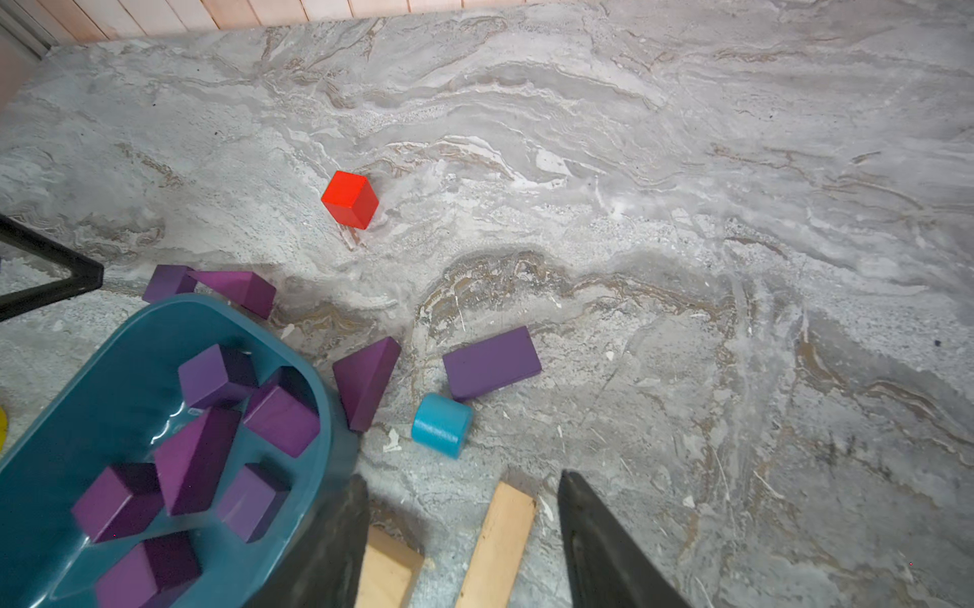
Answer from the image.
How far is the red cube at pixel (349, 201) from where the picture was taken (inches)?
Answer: 10.7 in.
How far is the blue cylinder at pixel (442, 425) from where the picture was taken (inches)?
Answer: 7.9 in.
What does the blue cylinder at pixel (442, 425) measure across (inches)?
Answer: 1.2 in.
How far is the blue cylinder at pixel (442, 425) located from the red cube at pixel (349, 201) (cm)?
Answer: 17.7 cm.
